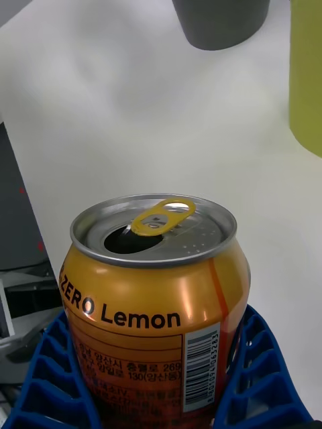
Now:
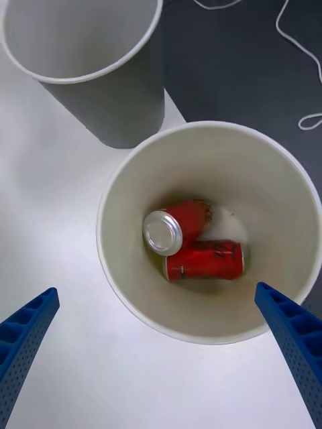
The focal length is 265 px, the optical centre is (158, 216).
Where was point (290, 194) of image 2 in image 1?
out of view
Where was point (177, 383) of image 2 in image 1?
out of view
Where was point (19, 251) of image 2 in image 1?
[121, 171]
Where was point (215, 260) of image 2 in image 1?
out of view
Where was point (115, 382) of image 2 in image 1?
[265, 293]
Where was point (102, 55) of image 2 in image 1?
out of view
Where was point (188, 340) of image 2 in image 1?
out of view
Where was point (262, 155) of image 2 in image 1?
out of view
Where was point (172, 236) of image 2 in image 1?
out of view
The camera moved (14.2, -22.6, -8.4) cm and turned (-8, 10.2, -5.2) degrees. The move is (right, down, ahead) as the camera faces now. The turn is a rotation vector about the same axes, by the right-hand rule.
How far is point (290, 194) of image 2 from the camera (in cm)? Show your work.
Same point in image 1: out of view, so can't triangulate
Depth: about 27.8 cm
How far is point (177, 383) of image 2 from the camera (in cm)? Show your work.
Same point in image 1: out of view, so can't triangulate
Depth: about 43.5 cm
